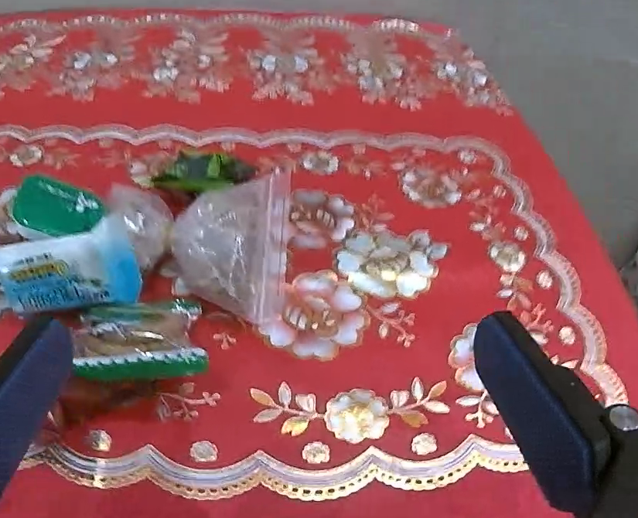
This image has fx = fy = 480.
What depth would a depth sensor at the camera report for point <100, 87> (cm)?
40.1
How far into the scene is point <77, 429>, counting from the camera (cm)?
19.8
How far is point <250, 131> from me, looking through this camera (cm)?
37.6
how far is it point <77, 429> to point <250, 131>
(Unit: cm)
26.7
